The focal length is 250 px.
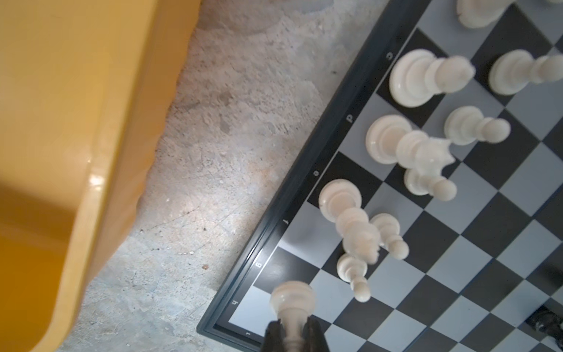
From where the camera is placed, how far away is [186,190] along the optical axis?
0.458ft

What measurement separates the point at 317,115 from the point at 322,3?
4.6 cm

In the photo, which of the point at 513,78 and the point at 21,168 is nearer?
the point at 513,78

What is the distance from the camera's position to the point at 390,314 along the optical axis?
141mm

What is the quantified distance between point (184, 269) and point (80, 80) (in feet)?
0.345

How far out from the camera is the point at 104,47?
0.117 metres

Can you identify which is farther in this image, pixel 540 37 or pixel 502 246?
pixel 502 246

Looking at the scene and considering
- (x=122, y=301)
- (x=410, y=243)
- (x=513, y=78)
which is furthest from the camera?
(x=122, y=301)

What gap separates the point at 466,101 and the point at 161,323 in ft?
0.699

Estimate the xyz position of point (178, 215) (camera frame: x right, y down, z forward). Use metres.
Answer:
(-0.058, 0.022, 0.144)

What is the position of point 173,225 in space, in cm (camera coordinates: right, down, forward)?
(-6.2, 2.7, 14.5)

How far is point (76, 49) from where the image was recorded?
0.385ft

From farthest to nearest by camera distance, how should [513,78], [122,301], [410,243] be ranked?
[122,301] → [410,243] → [513,78]

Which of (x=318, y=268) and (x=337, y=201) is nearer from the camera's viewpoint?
(x=337, y=201)

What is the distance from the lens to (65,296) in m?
0.078

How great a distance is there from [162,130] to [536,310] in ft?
0.798

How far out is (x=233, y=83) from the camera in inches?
4.92

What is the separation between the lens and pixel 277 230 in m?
0.124

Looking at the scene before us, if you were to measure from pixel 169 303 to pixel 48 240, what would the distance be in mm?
74

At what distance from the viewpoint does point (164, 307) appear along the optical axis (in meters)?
0.162

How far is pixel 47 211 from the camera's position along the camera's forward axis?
13.8cm

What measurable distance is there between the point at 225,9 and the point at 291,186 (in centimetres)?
8.0

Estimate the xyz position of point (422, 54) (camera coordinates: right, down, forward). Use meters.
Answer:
(0.056, -0.044, 0.097)
